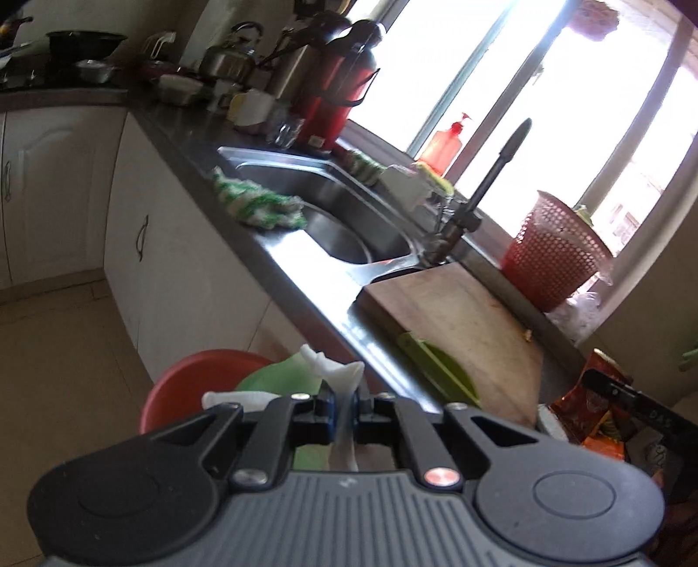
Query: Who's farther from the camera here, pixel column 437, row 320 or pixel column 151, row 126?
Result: pixel column 151, row 126
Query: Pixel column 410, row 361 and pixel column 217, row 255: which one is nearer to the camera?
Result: pixel column 410, row 361
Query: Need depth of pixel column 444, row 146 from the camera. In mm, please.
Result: 730 mm
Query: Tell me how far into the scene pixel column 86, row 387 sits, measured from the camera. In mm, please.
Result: 698 mm
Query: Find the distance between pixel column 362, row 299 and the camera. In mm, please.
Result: 365 mm
